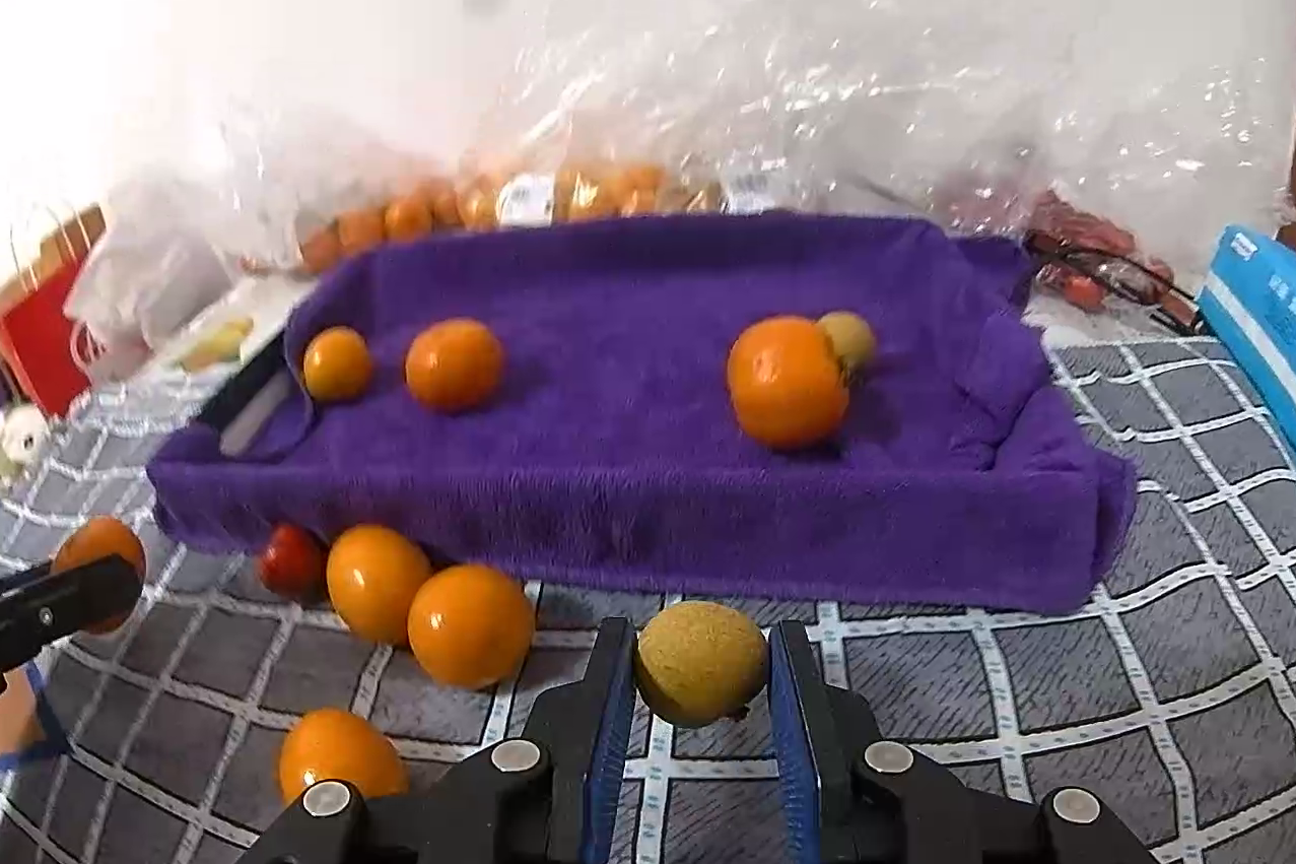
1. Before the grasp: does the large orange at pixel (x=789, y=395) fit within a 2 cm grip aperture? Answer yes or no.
No
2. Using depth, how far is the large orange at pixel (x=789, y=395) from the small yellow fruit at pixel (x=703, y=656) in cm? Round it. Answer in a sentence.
Measured in 3D, the distance from the large orange at pixel (x=789, y=395) to the small yellow fruit at pixel (x=703, y=656) is 10 cm.
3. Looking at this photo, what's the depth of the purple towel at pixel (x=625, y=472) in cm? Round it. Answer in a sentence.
In this image, the depth of the purple towel at pixel (x=625, y=472) is roughly 16 cm.
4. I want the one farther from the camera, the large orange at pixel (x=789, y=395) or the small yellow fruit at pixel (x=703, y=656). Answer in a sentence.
Depth comparison of the large orange at pixel (x=789, y=395) and the small yellow fruit at pixel (x=703, y=656): the farther is the large orange.
